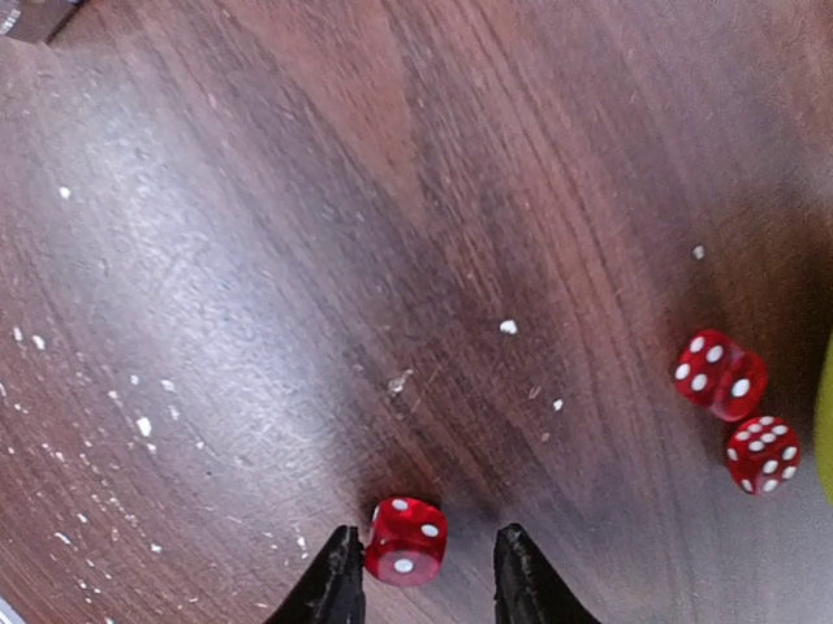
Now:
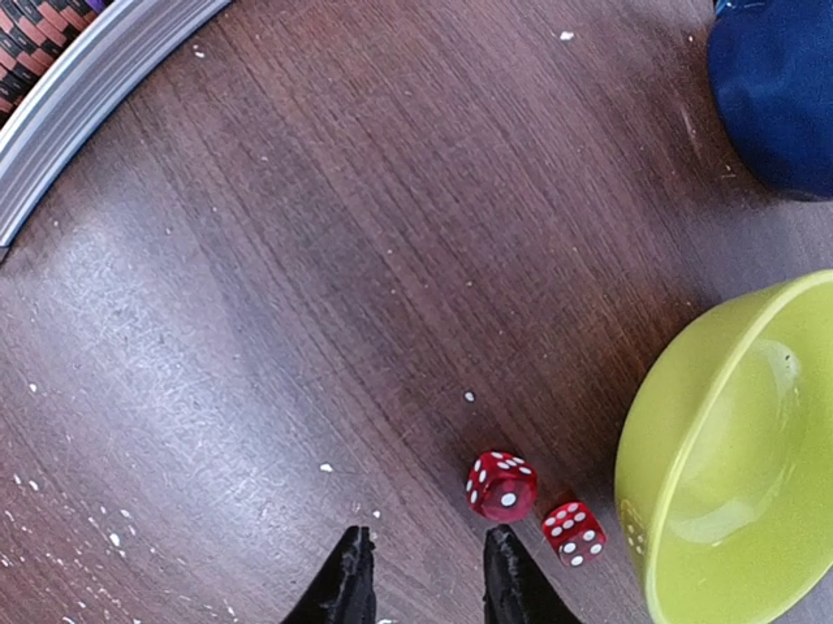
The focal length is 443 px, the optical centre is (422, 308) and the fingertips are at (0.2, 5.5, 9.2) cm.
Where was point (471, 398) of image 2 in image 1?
[700, 254]
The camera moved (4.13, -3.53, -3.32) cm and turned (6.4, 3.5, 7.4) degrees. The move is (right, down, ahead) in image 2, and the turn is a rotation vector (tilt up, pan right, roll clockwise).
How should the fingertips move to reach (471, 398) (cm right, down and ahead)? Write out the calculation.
Match in image 1: (700, 254)
Lens distortion: too large to triangulate
Estimated depth ~ 12.3 cm
Right of the camera = (x - centre x) * depth / focal length = (471 - 422) * 12.3 / 443 = 1.4 cm
Down from the camera = (y - centre y) * depth / focal length = (398 - 308) * 12.3 / 443 = 2.5 cm
Offset = (right, down, depth) - fingertips = (1.4, 2.5, 12.3) - (0.2, 5.5, 9.2) = (1.2, -3.0, 3.1) cm
Between the fingers? no
